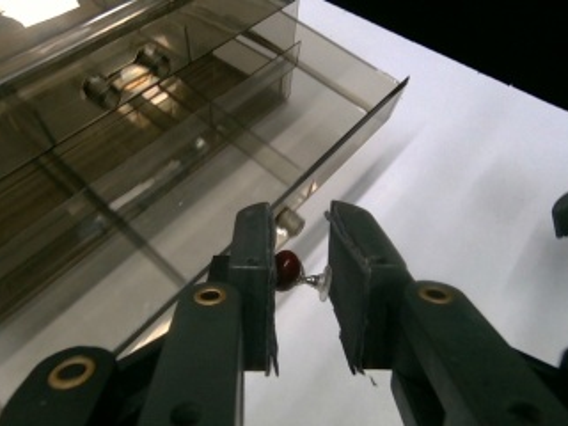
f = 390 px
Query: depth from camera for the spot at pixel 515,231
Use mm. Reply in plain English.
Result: Close to 228 millimetres.
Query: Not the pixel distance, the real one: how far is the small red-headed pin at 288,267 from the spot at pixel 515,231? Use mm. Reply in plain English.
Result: That's roughly 189 millimetres.
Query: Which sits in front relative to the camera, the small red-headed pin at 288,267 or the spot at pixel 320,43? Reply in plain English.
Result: The closer one is the small red-headed pin at 288,267.
